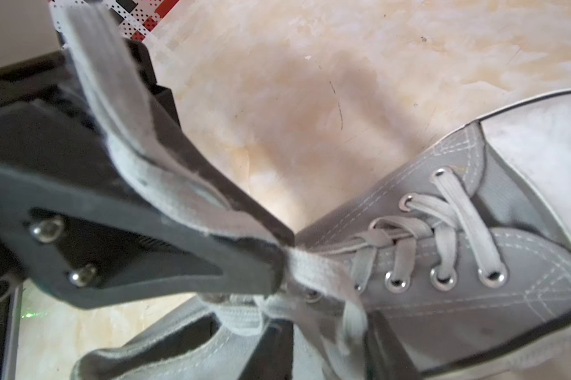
How far in front of the tool tip does the shoe seen at column 486, row 302 sit along the gripper's axis, ignoring sideways offset? A rough figure will do.
8 millimetres.
Which way, and how far, should the hand shift sideways to be centered on the shoe seen at column 486, row 302? A rough figure will do.
Right 56 millimetres.
